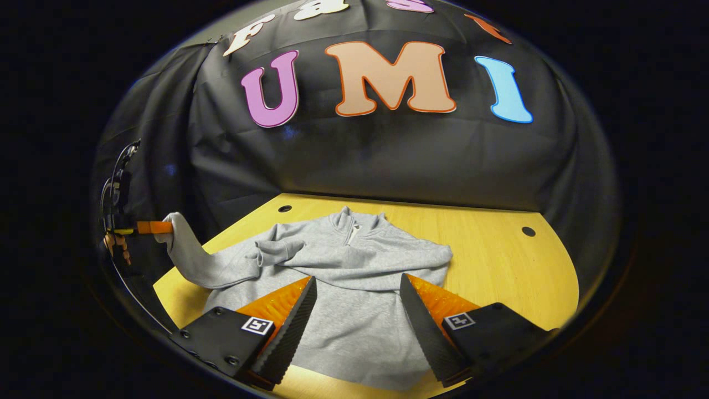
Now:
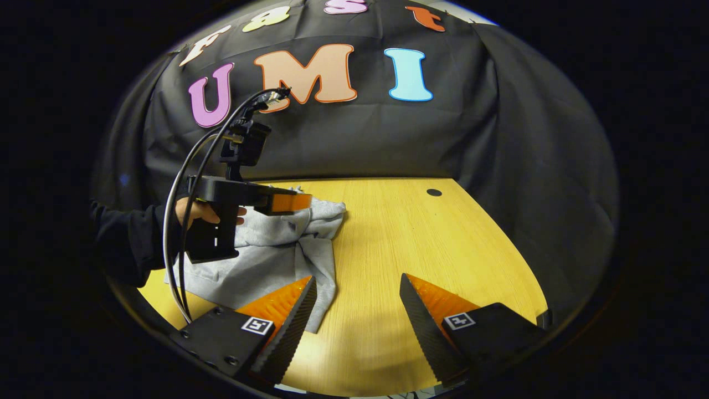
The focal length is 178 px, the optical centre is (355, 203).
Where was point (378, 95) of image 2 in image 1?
[478, 110]
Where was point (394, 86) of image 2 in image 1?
[495, 101]
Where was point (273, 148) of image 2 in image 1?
[352, 160]
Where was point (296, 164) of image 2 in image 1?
[380, 183]
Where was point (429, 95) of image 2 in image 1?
[529, 117]
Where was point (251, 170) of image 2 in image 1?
[323, 183]
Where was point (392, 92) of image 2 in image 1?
[494, 108]
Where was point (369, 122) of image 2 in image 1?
[471, 142]
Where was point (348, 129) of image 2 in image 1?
[448, 148]
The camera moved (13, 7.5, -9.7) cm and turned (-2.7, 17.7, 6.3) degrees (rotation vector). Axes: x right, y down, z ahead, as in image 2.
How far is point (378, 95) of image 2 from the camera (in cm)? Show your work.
Match in image 1: (478, 110)
Lens distortion: too large to triangulate
Estimated depth ≈ 53.8 cm
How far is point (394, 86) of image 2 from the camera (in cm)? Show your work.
Match in image 1: (495, 101)
Lens distortion: too large to triangulate
Estimated depth ≈ 51.7 cm
